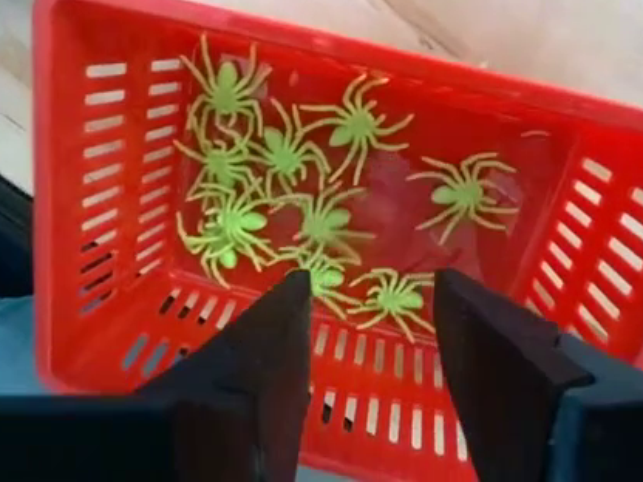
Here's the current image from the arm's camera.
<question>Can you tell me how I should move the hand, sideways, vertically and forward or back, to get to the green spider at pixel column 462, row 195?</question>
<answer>right 1.3 inches, up 0.0 inches, forward 2.3 inches</answer>
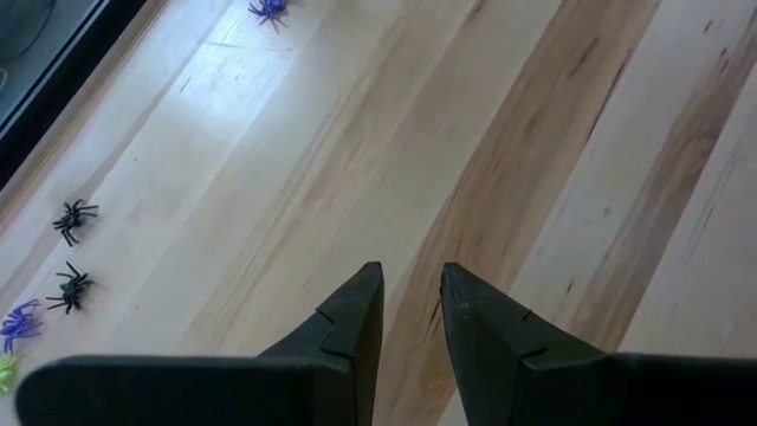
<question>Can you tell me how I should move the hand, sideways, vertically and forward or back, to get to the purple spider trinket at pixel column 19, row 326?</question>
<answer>left 9.5 inches, down 3.7 inches, forward 4.2 inches</answer>
